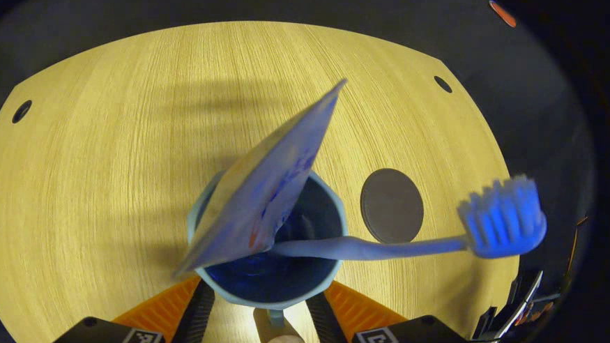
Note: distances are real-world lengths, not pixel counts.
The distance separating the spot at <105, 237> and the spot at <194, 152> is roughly 14.1 cm.
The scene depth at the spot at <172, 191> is 18.9 cm.
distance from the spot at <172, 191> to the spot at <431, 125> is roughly 41.6 cm
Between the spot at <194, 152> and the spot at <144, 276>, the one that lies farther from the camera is the spot at <194, 152>.
